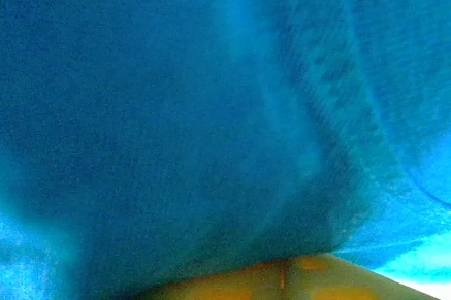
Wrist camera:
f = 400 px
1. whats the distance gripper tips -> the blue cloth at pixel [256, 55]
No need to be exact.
2 inches
